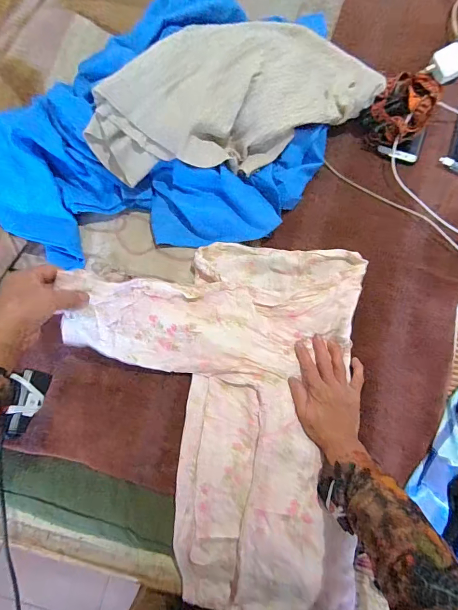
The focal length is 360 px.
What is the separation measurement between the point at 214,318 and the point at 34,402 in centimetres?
27.1

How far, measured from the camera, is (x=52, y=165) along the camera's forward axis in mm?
619

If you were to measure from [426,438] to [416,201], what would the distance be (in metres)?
0.39

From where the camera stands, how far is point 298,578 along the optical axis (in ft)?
1.55

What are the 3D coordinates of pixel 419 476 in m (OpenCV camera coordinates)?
(0.298, 0.269, 0.528)

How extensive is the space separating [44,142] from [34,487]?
1.758ft

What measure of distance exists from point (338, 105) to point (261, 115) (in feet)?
0.51

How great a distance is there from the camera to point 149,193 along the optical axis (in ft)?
2.10

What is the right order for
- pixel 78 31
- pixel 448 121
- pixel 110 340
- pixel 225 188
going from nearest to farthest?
pixel 110 340 → pixel 225 188 → pixel 448 121 → pixel 78 31

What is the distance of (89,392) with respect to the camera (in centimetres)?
56.8

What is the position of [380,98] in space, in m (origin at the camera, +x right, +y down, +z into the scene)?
(0.260, -0.348, 0.622)

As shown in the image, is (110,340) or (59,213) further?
(59,213)

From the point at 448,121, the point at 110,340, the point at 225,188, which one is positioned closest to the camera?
the point at 110,340

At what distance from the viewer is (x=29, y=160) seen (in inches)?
24.05

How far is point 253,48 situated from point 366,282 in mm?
408

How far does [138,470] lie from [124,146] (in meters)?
0.50

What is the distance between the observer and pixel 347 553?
485 millimetres

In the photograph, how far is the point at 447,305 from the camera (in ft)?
1.88

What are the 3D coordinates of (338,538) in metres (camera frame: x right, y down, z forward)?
(0.155, 0.332, 0.481)

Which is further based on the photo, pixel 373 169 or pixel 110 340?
pixel 373 169

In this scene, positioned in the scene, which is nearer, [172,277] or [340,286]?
[340,286]

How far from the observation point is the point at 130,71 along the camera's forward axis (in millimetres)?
572

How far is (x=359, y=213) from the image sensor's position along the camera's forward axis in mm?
615
